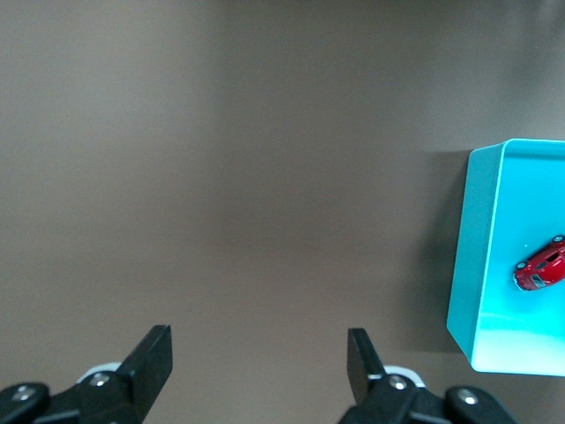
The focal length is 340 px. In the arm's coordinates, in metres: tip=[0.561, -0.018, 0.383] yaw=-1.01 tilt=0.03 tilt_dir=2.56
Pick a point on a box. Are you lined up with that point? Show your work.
Box: at (473, 264)
Going straight down, the gripper lands at: (282, 220)
Gap right in the image ~ 0.278 m
Gap up in the image ~ -0.057 m
Image right, in the arm's axes = (cos(yaw), sin(yaw)) = (cos(-1.01), sin(-1.01)) = (0.532, -0.847)
Image up, in the arm's axes = (-sin(yaw), cos(yaw)) = (0.847, 0.532)
Move = gap right * image right + gap up * image up = 0.278 * (0.532, -0.847) + (-0.057) * (0.847, 0.532) = (0.100, -0.266) m
Target = tip + move = (0.561, -0.018) + (0.100, -0.266) = (0.661, -0.284) m
Distance to move = sqrt(0.100**2 + (-0.266)**2) = 0.284 m
Lined up (within 0.02 m)? 0.284 >= 0.02, so no
